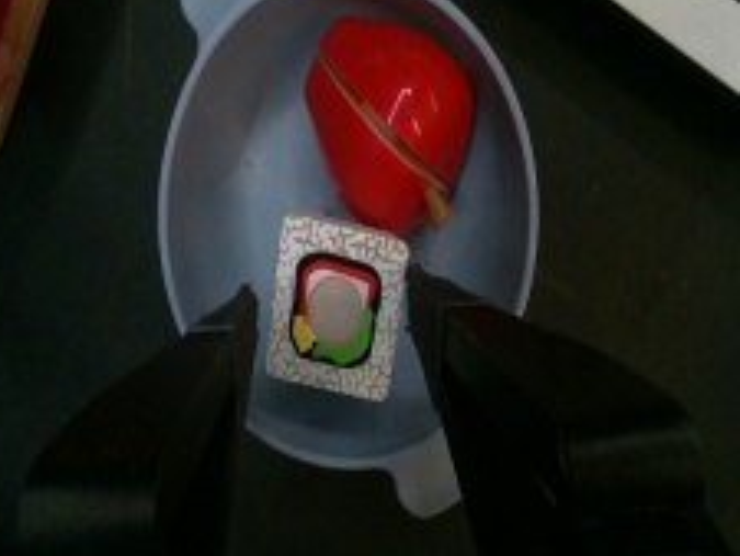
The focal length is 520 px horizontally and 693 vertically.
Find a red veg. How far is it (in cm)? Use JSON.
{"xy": [393, 116], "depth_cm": 16.6}
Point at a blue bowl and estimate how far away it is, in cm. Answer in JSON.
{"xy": [231, 195], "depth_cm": 21.1}
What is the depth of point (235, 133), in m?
0.206
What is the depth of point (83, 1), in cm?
22.6
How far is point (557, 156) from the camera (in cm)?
22.0
